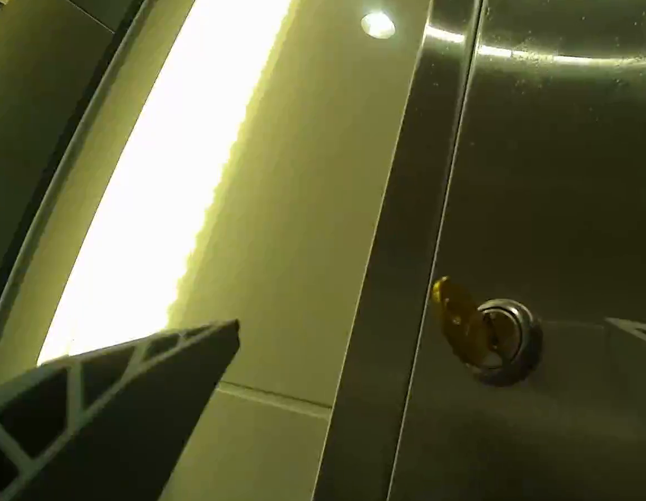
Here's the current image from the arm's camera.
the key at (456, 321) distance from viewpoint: 12.4 cm
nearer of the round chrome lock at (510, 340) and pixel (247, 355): the round chrome lock at (510, 340)
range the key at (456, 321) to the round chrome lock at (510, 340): 1.9 cm
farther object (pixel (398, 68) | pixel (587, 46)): pixel (398, 68)
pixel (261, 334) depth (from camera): 21.4 cm
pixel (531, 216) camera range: 14.4 cm
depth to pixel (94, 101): 26.9 cm
